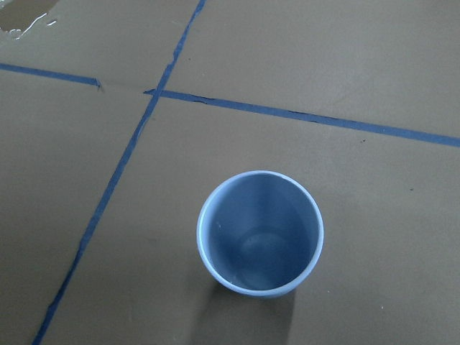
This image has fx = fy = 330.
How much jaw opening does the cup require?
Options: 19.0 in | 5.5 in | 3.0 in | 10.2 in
3.0 in
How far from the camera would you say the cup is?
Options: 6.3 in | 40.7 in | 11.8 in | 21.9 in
11.8 in
